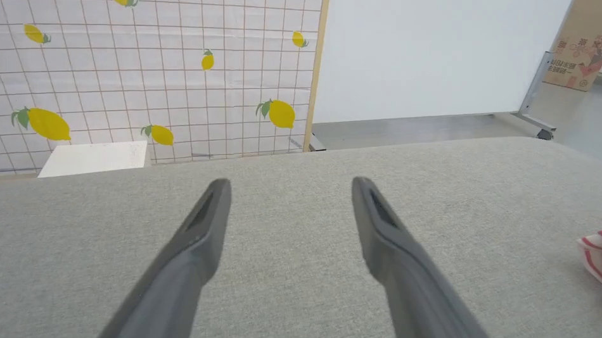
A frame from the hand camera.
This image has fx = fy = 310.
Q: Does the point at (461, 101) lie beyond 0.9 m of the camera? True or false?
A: True
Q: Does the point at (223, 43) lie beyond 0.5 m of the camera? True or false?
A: True
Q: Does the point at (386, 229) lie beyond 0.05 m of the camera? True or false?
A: True
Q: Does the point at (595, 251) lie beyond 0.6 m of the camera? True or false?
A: False
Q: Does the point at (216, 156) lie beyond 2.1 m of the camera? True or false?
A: False
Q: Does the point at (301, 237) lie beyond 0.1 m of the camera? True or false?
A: True
